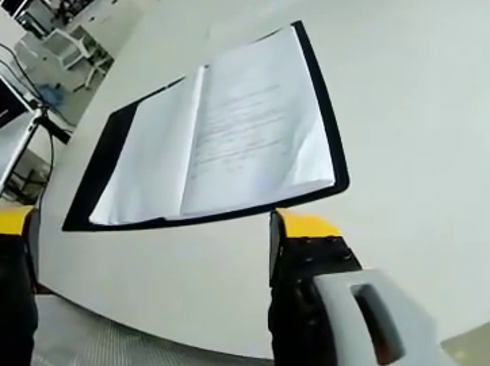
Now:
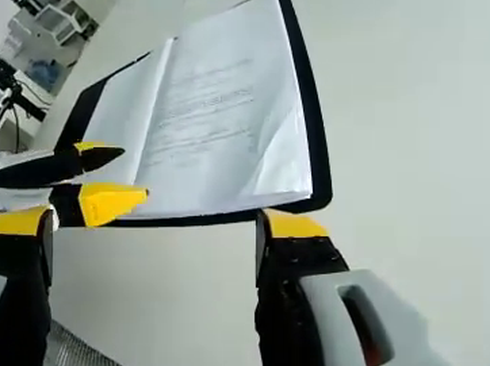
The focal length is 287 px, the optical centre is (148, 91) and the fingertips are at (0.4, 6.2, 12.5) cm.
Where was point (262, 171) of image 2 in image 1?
[297, 168]
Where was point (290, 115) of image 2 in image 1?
[314, 125]
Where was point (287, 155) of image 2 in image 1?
[315, 156]
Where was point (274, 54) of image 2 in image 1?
[298, 80]
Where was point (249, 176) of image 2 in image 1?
[287, 173]
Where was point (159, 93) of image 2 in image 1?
[198, 114]
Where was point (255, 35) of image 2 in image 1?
[280, 65]
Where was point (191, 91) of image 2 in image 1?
[229, 111]
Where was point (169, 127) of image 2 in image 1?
[213, 141]
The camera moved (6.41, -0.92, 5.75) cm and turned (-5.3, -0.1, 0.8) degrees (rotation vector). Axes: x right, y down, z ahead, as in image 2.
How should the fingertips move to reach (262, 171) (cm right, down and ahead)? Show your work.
In image 1: (297, 168)
Lens distortion: too large to triangulate
Estimated depth ≈ 20.1 cm
Right of the camera ≈ 8.7 cm
Down from the camera ≈ 6.1 cm
Offset = (right, down, depth) - fingertips = (8.7, 6.1, 20.1) - (0.4, 6.2, 12.5) = (8.3, -0.1, 7.6) cm
Between the fingers? no
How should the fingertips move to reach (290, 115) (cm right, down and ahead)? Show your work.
In image 1: (314, 125)
Lens distortion: too large to triangulate
Estimated depth ≈ 21.4 cm
Right of the camera ≈ 11.6 cm
Down from the camera ≈ 2.0 cm
Offset = (right, down, depth) - fingertips = (11.6, 2.0, 21.4) - (0.4, 6.2, 12.5) = (11.2, -4.2, 8.9) cm
Between the fingers? no
